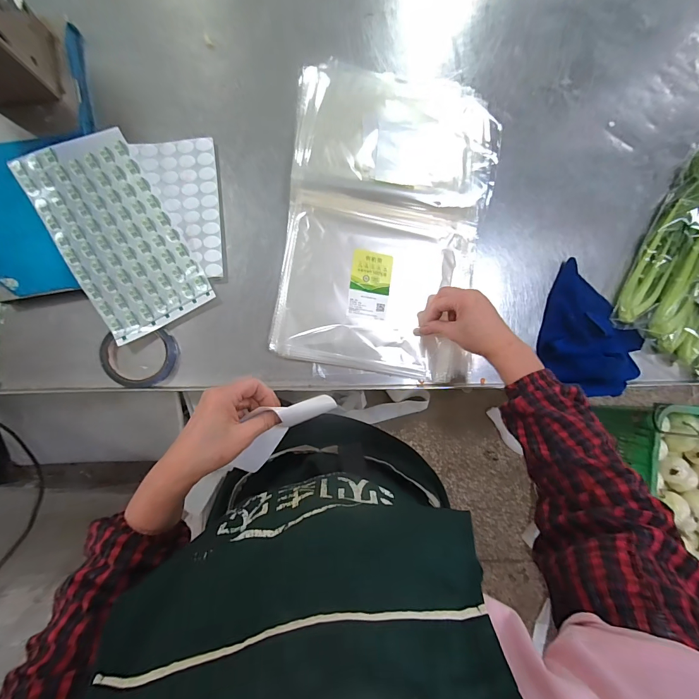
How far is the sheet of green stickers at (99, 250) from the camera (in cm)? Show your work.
Opposite edges: (59, 144), (168, 325)
Actual size ≈ 28.3 cm
Size in the image = √((168 - 59)² + (325 - 144)²) = 211 px
Focal length ≈ 360 px
Distance = focal length · actual size / size in the image = 360 · 28.3 / 211 = 48.3 cm
